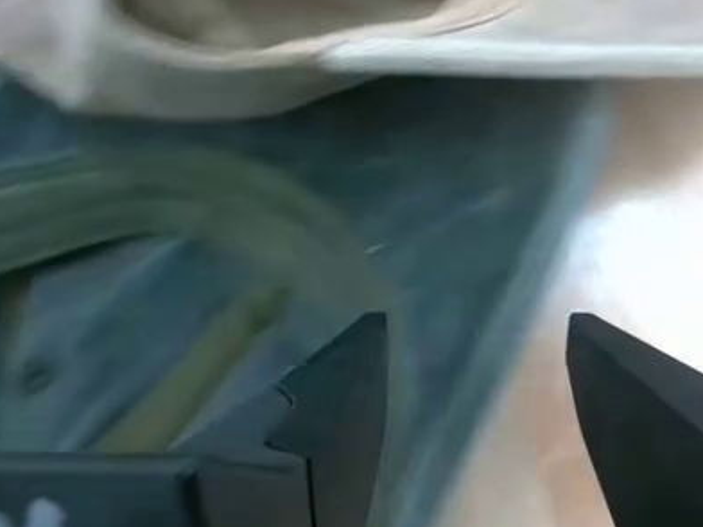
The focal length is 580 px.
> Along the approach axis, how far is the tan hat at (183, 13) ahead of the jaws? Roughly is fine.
About 7 cm.
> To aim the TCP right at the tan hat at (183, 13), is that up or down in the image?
Nudge it up.
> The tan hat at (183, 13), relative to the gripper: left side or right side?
I'd say left.
